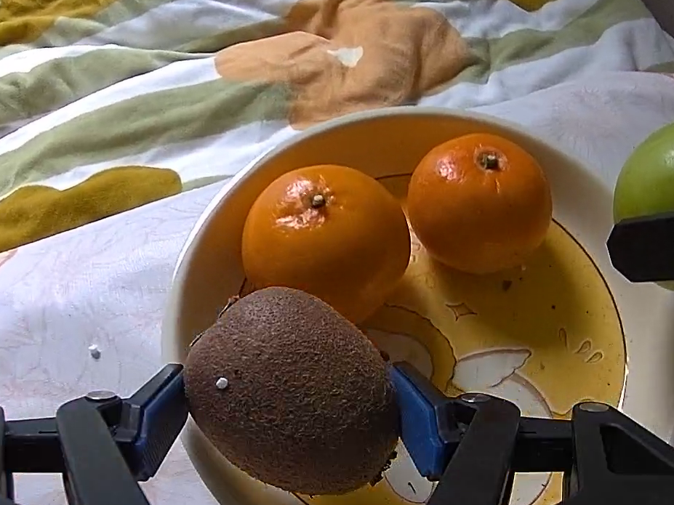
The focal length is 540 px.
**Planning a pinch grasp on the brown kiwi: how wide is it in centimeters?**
5.7

